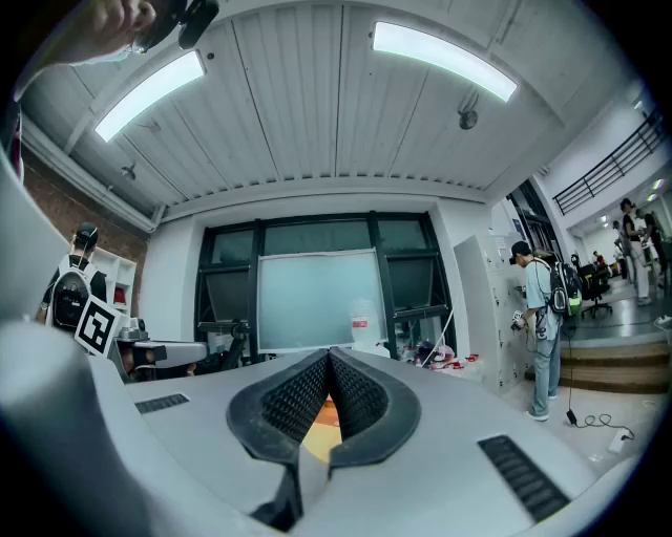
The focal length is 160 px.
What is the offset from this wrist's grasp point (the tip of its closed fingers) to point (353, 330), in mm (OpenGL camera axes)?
(177, -511, -1282)

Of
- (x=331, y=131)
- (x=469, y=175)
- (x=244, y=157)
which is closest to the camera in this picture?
(x=331, y=131)

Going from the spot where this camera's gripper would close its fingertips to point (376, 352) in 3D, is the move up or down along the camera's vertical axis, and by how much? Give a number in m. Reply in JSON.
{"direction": "down", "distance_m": 0.654}

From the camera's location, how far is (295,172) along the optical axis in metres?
1.731

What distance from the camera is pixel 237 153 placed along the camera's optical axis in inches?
52.04

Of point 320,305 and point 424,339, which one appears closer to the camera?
point 320,305

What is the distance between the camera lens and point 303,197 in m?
1.871

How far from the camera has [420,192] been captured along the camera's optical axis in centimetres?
193.0

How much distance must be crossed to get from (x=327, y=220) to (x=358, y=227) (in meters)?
0.466

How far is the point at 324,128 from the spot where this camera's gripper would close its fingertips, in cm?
178.6

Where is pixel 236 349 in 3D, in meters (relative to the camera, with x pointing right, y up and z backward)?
(-0.993, -0.819, -1.361)

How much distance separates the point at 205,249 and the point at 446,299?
354.2cm

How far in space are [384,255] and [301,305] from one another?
1.220 meters

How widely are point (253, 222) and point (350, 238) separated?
141.9 centimetres

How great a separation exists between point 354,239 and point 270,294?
134.3 centimetres

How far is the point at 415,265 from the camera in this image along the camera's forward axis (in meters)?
2.078

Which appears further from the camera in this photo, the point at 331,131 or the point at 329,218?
the point at 329,218

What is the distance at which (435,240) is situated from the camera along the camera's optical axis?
2080 millimetres

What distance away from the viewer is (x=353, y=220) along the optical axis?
223.9 centimetres

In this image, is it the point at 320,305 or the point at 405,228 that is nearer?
the point at 320,305

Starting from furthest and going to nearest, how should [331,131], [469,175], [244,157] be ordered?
[469,175] → [244,157] → [331,131]

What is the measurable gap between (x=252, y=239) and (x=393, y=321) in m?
2.229

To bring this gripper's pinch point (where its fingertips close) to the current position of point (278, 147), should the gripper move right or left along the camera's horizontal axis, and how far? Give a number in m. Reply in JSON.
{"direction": "left", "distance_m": 0.572}

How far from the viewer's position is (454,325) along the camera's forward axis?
1.751 meters

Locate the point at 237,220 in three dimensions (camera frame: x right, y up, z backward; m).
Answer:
(-1.398, 0.702, -2.034)

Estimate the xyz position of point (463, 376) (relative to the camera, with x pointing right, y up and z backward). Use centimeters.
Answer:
(127.4, -105.8, -113.1)

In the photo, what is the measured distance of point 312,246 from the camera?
2.149m
